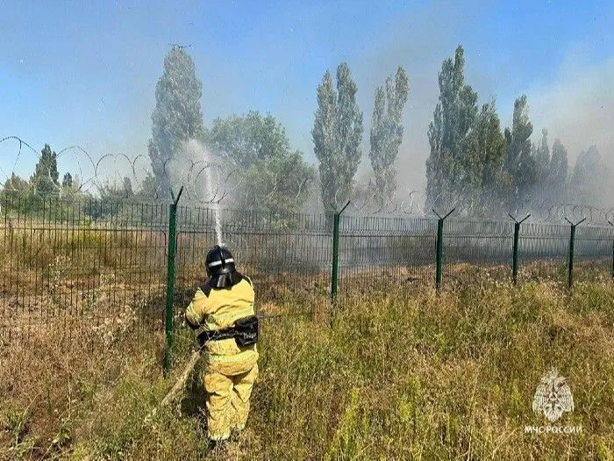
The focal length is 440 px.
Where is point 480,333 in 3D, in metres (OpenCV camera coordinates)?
(2.26, 1.34, 5.79)

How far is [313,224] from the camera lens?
272 inches

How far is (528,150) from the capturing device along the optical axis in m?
35.2

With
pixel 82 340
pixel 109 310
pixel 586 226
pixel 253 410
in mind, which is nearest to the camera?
pixel 253 410

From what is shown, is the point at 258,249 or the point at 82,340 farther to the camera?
the point at 258,249

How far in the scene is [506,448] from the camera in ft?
10.1

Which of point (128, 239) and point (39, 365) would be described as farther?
point (128, 239)

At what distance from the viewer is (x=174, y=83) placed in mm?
26641

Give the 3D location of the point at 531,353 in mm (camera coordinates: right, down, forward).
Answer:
(2614, 1427, 5164)

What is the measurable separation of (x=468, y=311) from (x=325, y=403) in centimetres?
349

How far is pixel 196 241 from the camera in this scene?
578cm

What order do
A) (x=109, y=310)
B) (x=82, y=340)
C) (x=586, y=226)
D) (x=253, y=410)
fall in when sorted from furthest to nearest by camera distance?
(x=586, y=226)
(x=109, y=310)
(x=82, y=340)
(x=253, y=410)

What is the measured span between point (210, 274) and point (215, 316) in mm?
341

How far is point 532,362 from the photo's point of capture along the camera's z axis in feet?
16.2

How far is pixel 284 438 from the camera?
3.37 metres

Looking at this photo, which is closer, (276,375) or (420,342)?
(276,375)

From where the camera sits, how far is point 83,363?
4.36 meters

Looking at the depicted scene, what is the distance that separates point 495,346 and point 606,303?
3934 millimetres

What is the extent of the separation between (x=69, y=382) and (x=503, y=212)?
3179 centimetres

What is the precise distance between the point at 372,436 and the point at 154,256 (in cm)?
353

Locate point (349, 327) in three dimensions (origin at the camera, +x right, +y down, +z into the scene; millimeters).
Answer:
(570, 1294, 5961)

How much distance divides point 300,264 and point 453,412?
3463 millimetres

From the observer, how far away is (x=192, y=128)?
26750 mm
